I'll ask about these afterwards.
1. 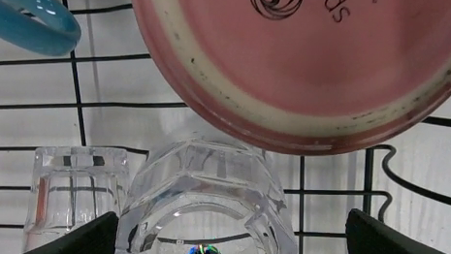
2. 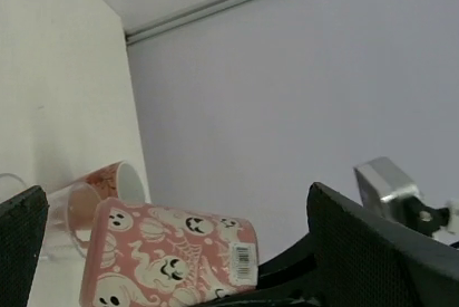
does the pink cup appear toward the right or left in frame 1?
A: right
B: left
A: right
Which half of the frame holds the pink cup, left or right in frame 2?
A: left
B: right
A: left
